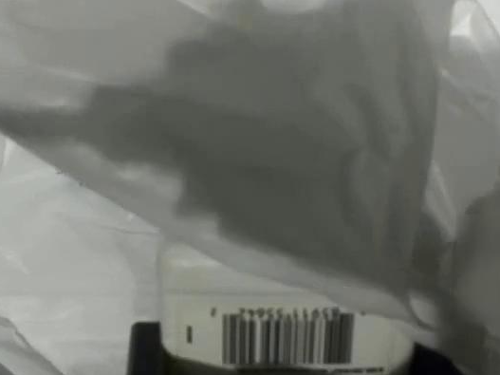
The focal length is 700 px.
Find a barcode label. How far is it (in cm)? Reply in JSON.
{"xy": [270, 337], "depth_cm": 14.5}
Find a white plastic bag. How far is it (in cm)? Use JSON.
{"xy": [253, 85], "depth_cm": 15.3}
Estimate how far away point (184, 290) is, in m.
0.15
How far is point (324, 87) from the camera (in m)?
0.15
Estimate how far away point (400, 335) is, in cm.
14.2
